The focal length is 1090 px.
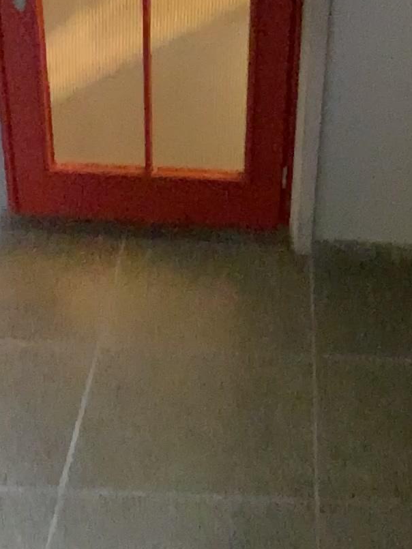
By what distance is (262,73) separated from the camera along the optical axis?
158 inches

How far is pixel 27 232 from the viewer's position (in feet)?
14.0

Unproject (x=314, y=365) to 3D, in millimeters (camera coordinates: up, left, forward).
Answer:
(-303, -360, 3611)

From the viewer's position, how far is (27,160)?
419 cm

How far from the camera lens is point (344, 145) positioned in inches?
155

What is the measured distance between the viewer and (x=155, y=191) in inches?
167

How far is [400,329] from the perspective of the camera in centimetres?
379

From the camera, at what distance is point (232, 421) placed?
11.1 ft

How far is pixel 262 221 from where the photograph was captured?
4.24 metres

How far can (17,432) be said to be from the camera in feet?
10.9
